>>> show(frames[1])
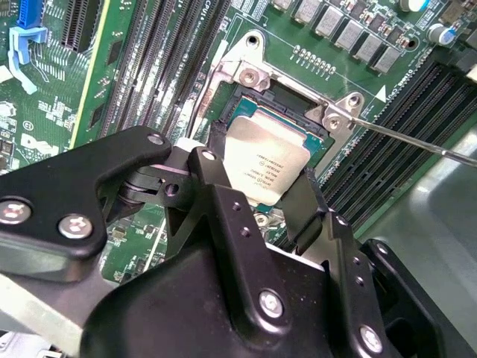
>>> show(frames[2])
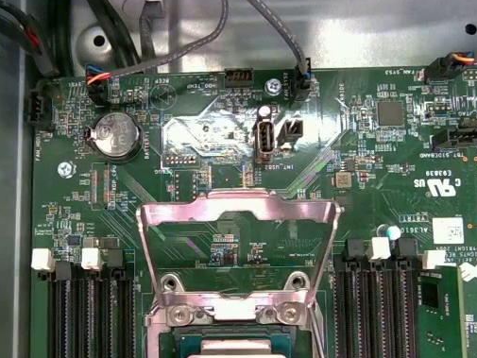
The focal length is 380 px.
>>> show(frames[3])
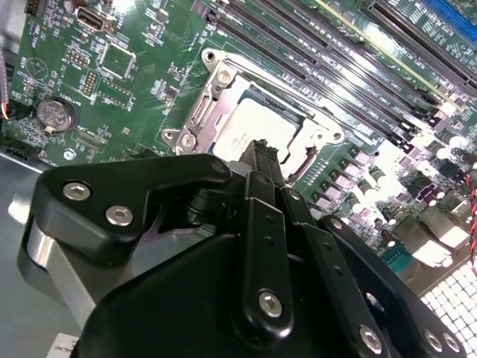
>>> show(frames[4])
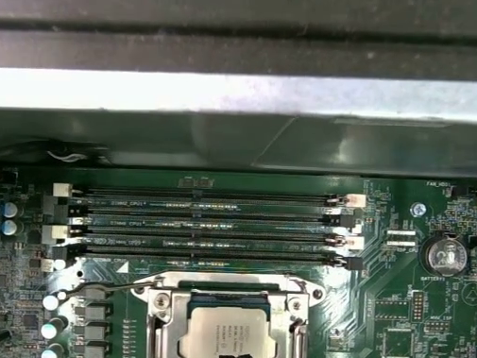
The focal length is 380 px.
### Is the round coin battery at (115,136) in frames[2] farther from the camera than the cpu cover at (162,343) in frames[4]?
No

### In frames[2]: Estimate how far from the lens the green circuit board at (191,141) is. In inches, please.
6.6 in

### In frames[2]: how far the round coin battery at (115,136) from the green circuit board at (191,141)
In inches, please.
1.3 in

